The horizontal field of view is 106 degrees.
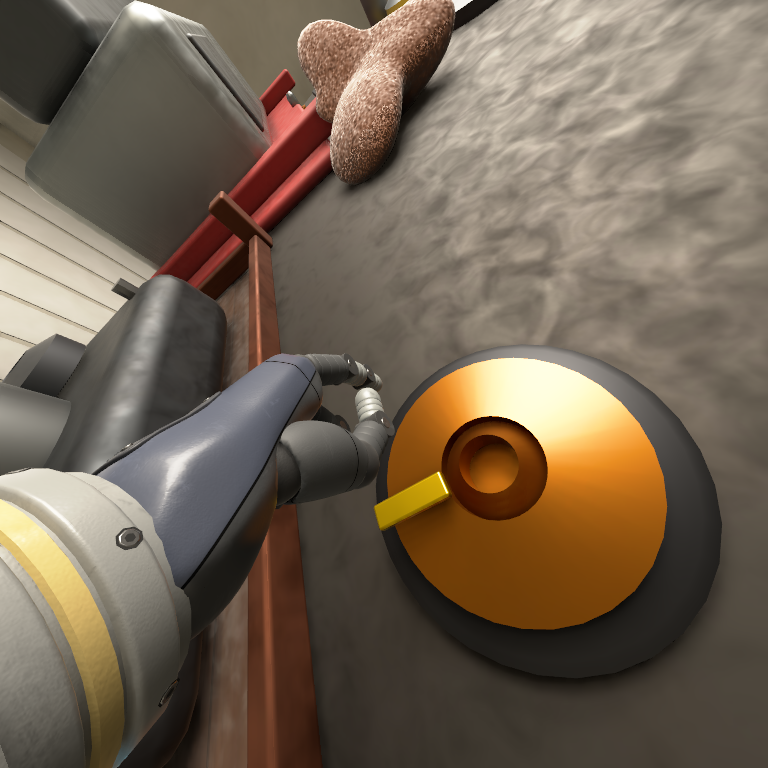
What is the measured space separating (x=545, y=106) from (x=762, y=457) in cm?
60.8

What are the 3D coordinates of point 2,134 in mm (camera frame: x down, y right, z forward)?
(-2106, -3220, 2444)

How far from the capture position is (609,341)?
0.955 feet

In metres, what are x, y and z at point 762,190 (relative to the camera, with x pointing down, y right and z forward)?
(-0.184, 0.360, 0.275)

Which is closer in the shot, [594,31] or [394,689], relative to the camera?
[394,689]

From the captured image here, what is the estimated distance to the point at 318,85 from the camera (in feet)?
2.804

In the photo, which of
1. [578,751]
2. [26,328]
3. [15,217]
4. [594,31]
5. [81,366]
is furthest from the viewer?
[15,217]

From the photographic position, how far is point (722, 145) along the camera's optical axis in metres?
0.313

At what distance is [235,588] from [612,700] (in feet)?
0.924

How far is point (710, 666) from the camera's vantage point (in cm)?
18.2

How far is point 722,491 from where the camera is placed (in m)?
0.210

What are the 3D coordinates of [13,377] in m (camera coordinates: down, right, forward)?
(-0.013, -0.726, 0.567)

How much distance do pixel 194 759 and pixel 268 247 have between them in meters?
1.042

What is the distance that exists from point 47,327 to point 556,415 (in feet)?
9.559

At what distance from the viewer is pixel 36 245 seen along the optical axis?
2.148 meters

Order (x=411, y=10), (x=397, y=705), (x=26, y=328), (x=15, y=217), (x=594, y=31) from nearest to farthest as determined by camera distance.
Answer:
(x=397, y=705), (x=594, y=31), (x=411, y=10), (x=26, y=328), (x=15, y=217)

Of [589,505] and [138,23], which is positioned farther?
[138,23]

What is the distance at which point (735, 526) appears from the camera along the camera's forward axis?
0.200 meters

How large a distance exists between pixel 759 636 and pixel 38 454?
31.27 inches

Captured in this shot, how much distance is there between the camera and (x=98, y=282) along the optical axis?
2.401 m

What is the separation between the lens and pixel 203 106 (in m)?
0.874

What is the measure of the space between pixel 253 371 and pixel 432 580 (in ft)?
0.797

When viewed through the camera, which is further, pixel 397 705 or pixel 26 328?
pixel 26 328
